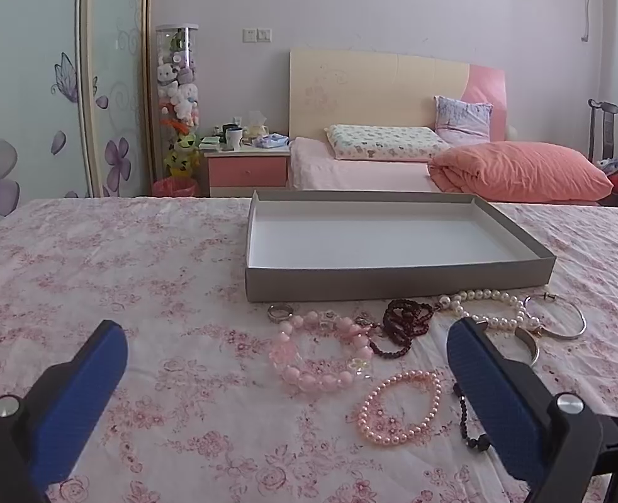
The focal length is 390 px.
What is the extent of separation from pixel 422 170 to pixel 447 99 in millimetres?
719

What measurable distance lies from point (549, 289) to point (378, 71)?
213.1 centimetres

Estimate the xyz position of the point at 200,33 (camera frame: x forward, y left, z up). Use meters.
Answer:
(2.004, 0.649, 1.305)

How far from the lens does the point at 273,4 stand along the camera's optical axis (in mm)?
1975

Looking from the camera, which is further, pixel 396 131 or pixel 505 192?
pixel 396 131

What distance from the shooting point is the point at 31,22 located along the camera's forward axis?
2.790 ft

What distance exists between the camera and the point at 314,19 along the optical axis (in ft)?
6.70

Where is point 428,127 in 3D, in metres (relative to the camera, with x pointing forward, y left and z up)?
(2.323, -0.779, 0.787)

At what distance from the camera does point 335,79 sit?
2.16 m

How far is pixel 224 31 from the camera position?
6.613 feet

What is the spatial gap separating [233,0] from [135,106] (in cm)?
87.4

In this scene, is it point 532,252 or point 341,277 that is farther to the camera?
point 532,252

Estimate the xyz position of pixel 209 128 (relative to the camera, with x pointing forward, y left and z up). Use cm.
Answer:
(226.9, 62.0, 76.2)

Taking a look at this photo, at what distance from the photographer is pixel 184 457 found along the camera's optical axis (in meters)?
0.20

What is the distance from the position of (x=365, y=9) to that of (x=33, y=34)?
1.89 metres

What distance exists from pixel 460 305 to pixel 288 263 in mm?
179

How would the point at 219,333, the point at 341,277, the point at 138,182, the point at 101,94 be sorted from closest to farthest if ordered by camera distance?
the point at 219,333 < the point at 341,277 < the point at 101,94 < the point at 138,182

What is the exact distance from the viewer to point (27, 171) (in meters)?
0.99

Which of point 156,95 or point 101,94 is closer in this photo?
point 101,94

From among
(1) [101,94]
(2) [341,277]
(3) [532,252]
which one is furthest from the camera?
(1) [101,94]

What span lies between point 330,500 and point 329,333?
0.15m

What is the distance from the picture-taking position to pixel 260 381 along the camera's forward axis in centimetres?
25.8

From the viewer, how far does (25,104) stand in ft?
3.05
